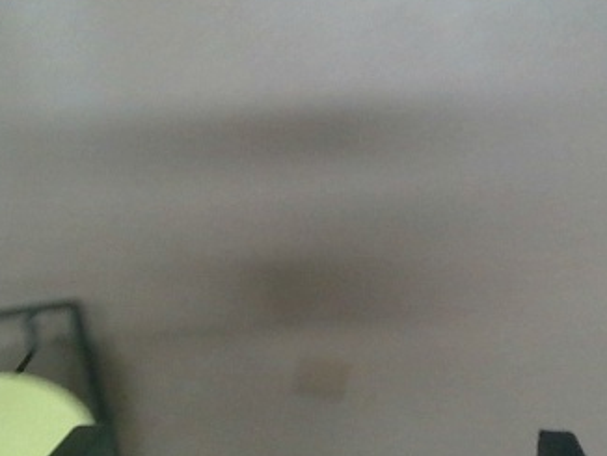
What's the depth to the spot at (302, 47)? 38 cm
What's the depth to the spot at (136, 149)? 40 cm
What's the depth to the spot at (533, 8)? 36 cm
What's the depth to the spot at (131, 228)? 41 cm
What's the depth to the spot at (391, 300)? 40 cm
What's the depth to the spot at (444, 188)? 39 cm
